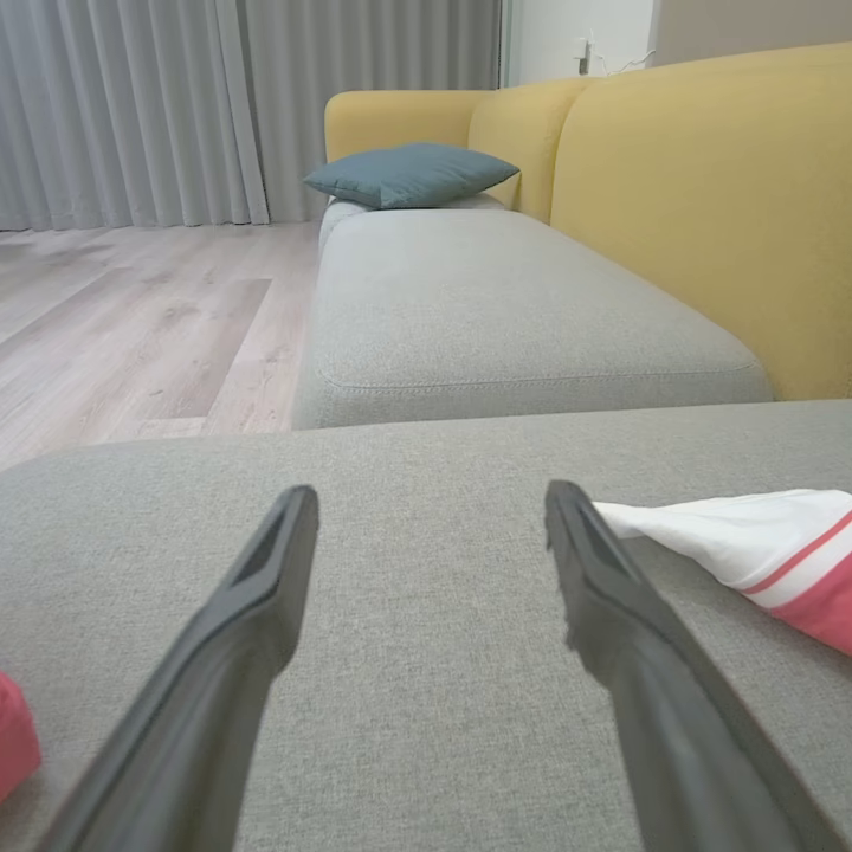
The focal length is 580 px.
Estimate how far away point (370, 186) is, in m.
1.573
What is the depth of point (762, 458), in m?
0.391
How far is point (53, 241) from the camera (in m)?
3.028
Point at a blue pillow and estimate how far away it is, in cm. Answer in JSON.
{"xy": [414, 175], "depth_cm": 159.0}
